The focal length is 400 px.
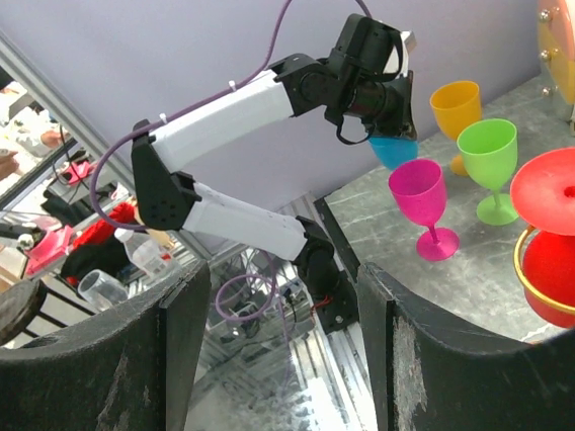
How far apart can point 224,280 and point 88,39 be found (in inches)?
23.04

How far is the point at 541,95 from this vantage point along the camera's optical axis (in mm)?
836

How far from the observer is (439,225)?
733mm

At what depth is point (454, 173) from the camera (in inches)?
31.65

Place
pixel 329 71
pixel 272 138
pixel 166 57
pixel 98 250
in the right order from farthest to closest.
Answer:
1. pixel 98 250
2. pixel 272 138
3. pixel 166 57
4. pixel 329 71

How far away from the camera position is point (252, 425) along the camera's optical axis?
672 mm

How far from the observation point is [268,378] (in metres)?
0.703

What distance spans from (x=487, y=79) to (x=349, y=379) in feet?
2.442

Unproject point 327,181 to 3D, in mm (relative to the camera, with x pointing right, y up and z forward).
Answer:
(99, 83, 980)

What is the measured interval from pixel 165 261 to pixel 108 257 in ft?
1.217

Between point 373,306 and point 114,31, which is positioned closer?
point 373,306

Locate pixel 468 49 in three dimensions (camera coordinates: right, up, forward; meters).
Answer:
(0.396, 0.365, 0.858)

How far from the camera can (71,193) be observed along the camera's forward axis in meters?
0.971

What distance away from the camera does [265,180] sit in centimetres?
94.1

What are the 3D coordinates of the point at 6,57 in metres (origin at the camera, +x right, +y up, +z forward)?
(-0.455, 0.257, 0.654)

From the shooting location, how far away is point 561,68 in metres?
0.659

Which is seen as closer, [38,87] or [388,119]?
[388,119]

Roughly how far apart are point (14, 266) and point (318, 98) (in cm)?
337.6

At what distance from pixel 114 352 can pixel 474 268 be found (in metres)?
0.665

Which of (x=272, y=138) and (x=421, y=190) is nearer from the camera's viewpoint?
(x=421, y=190)

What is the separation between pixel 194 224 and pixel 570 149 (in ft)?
1.408

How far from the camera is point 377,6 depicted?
76.7cm

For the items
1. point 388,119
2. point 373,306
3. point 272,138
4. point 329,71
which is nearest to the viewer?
point 373,306
